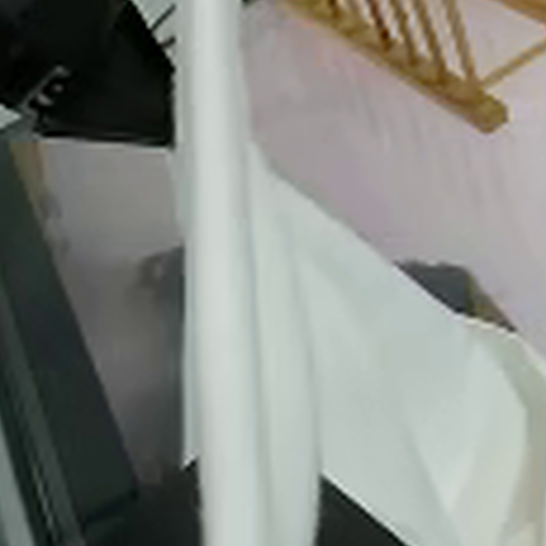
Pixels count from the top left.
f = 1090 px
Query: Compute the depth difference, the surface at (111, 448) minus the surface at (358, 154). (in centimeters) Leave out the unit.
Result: -16.0
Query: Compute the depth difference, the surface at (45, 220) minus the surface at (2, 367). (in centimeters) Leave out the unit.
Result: 14.0
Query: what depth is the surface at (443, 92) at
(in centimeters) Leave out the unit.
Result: 85.5
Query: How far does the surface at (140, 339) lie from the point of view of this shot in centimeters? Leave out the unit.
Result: 74.8
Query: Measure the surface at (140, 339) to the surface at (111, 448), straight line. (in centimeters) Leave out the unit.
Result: 10.0
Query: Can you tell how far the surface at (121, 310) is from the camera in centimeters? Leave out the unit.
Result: 78.1
